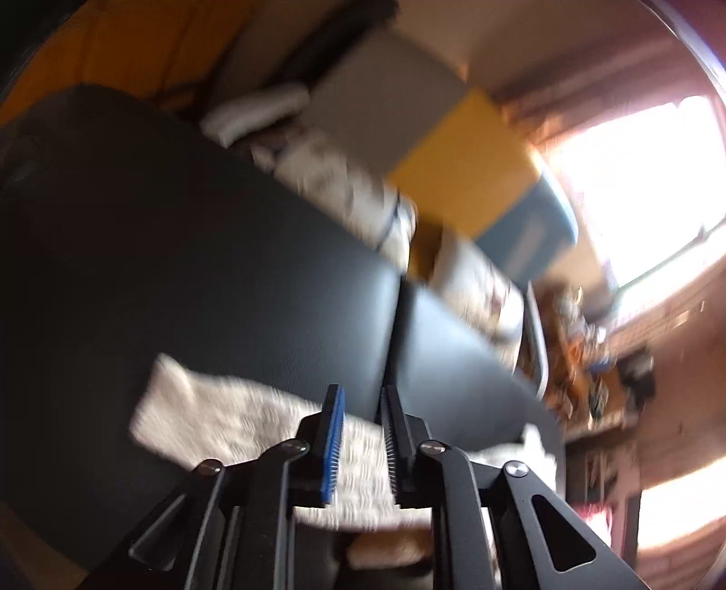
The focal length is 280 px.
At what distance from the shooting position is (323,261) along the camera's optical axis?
373 millimetres

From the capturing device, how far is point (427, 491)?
70 mm

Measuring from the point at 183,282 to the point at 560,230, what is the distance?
3.966 ft

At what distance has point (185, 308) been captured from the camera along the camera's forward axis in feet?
0.757

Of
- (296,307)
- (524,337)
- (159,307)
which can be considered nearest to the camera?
(159,307)

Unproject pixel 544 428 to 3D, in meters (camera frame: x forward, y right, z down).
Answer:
(0.649, 0.536, 0.331)

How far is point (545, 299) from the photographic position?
138.2cm

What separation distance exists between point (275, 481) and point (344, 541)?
24.0cm

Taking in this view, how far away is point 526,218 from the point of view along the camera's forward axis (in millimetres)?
869

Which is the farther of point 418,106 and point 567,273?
point 567,273

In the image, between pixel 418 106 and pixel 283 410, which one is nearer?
pixel 283 410

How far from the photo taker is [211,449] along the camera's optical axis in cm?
19.0

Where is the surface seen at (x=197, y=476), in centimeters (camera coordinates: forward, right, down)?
(6.0, -4.7, 4.6)

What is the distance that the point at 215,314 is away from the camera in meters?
0.249

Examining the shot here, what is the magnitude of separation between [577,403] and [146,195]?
2266 mm

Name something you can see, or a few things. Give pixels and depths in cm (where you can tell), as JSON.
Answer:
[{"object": "bright window", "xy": [644, 150]}, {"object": "table", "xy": [181, 272], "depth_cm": 24.0}, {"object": "sweater", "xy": [226, 417], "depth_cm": 21.0}, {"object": "cluttered shelf", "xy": [585, 363], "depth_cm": 141.1}]

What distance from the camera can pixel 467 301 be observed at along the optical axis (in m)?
0.835

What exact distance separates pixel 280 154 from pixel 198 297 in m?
0.475
